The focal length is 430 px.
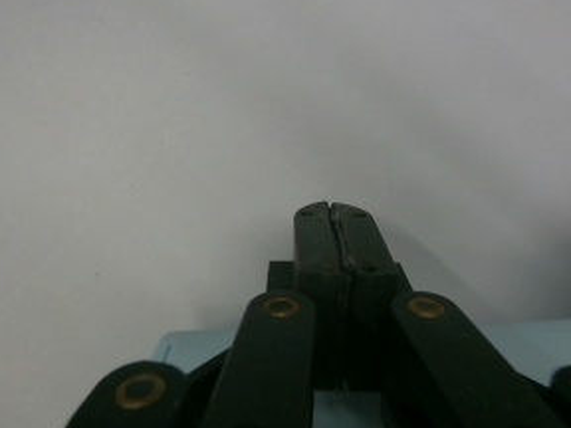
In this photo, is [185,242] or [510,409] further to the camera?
[185,242]

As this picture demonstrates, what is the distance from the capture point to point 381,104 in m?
0.125

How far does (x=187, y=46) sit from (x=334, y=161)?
0.190 feet

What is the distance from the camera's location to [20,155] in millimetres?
129

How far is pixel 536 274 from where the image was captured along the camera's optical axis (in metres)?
0.114

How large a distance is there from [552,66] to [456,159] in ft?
0.133

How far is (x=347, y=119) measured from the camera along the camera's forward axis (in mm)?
125

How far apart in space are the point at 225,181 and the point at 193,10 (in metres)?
0.056

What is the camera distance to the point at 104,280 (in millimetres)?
121

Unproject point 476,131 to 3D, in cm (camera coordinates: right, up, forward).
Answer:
(5.5, 2.3, 12.1)

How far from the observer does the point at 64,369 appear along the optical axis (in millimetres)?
117

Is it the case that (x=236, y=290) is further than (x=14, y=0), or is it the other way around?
(x=14, y=0)

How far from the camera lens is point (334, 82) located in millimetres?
127

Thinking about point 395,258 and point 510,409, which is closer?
point 510,409

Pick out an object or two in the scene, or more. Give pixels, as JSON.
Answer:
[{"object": "blue handle", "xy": [530, 339]}]

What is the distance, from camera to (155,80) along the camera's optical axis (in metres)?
0.131

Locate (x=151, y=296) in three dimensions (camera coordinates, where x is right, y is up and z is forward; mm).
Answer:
(-37, -23, 119)
